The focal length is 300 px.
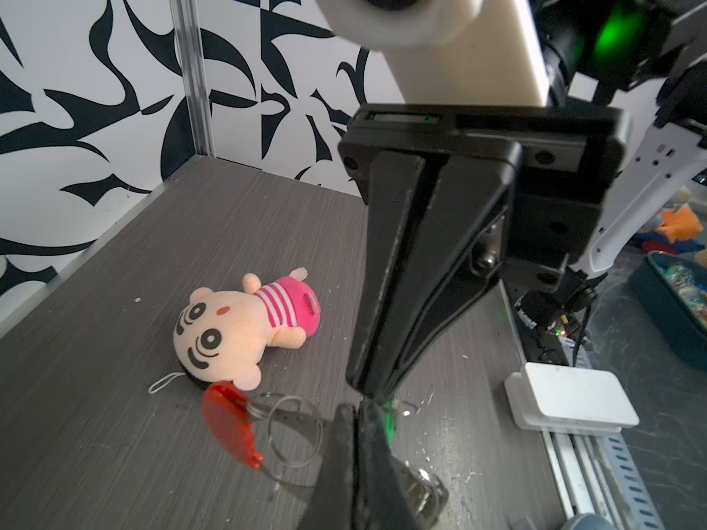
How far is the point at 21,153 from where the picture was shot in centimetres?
38.0

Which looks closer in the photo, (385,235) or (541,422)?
(385,235)

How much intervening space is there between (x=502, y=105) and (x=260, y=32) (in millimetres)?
668

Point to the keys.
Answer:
(388, 420)

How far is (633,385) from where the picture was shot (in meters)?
0.50

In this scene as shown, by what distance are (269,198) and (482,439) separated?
0.56m

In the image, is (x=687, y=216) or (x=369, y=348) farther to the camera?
(x=687, y=216)

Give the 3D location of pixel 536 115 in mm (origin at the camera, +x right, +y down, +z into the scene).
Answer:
(59, -45, 94)

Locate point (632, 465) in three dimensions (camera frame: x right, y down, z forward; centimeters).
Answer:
(38.3, 25.8, 41.5)

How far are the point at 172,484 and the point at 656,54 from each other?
47.9cm

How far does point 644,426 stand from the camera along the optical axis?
457 millimetres

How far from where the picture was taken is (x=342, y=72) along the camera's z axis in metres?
0.61

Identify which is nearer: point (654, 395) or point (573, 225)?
point (573, 225)

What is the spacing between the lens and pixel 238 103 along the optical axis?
2.245 ft

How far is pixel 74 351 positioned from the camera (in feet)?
1.23

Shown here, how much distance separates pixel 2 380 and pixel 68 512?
17.0 centimetres

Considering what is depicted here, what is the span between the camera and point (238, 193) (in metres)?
0.64

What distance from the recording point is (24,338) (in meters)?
0.37
